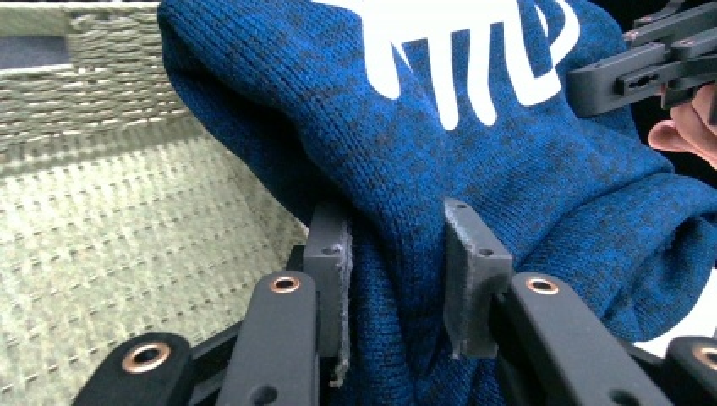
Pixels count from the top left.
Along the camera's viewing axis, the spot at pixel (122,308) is 25.1 centimetres out.
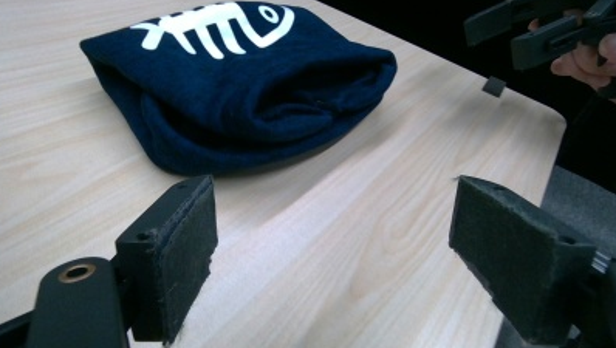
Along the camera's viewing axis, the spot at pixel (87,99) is 25.0 centimetres out.
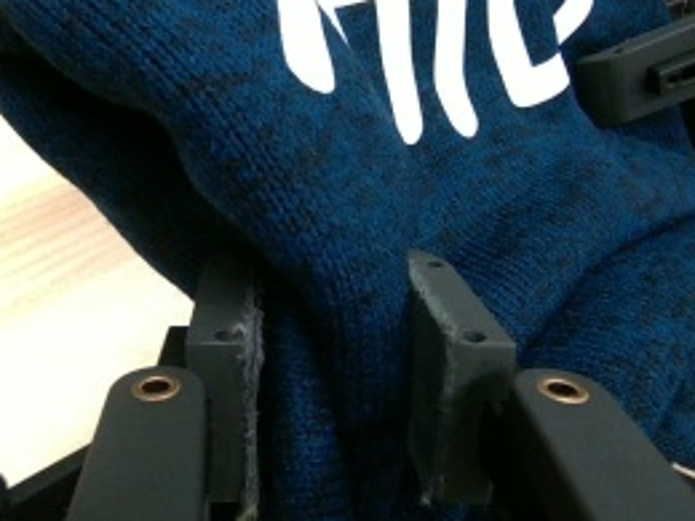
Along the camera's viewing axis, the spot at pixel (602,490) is 5.5 centimetres out.
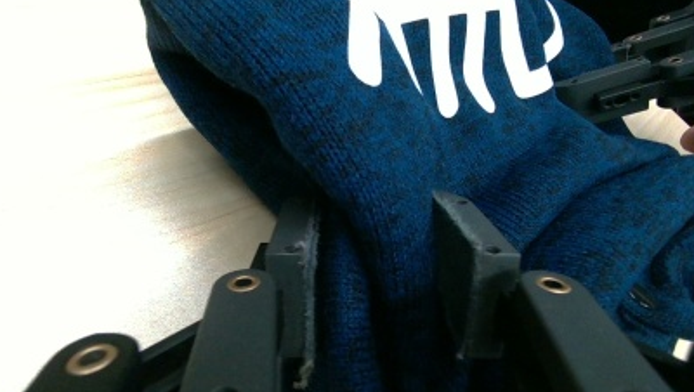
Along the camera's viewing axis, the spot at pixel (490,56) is 12.8 centimetres out.
